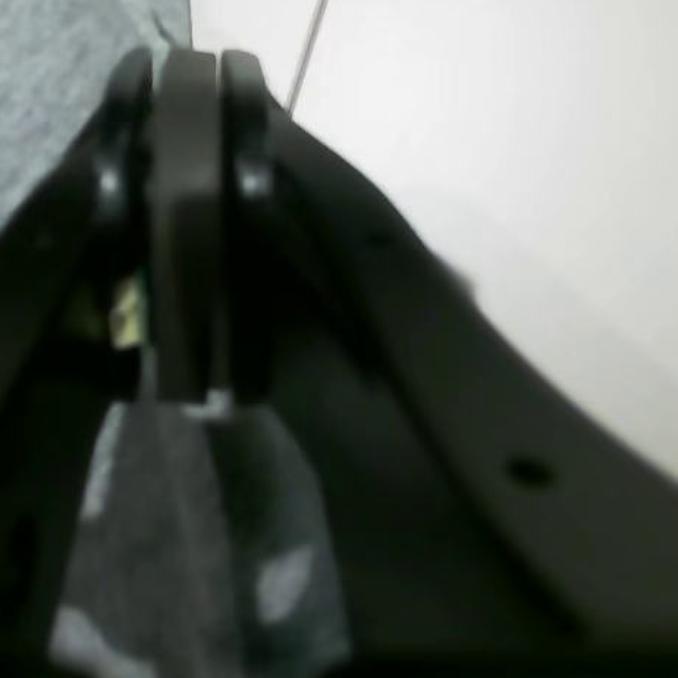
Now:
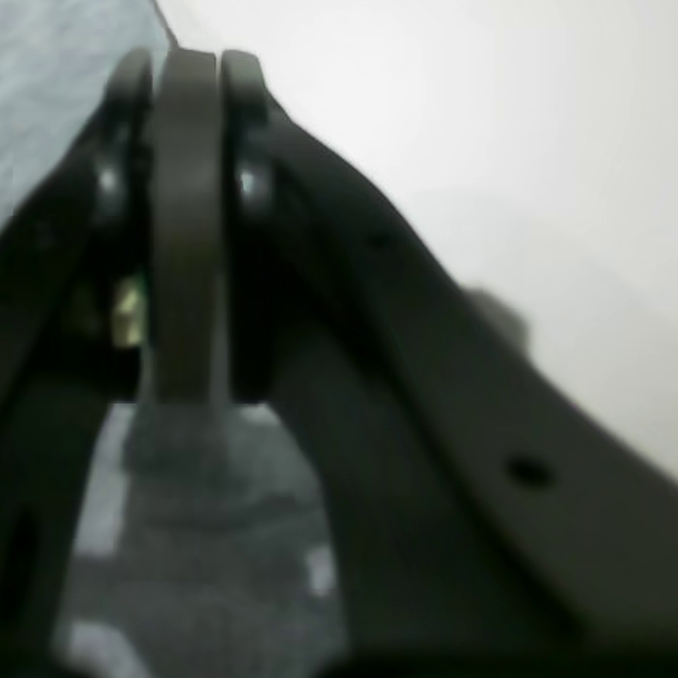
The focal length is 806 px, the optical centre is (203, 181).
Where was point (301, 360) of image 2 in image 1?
on the gripper
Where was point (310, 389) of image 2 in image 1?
on the gripper
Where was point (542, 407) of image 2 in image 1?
on the gripper
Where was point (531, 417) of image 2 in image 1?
on the gripper
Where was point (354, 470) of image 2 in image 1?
on the gripper
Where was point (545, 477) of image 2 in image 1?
on the gripper
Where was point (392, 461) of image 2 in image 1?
on the gripper
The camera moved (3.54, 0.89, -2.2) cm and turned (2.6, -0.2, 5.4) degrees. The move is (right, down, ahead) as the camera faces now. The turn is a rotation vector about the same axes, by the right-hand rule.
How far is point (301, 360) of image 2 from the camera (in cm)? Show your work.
In image 1: it moves with the camera, so can't triangulate
Depth ≈ 8.8 cm
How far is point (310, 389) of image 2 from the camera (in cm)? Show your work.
In image 1: it moves with the camera, so can't triangulate
Depth ≈ 8.6 cm
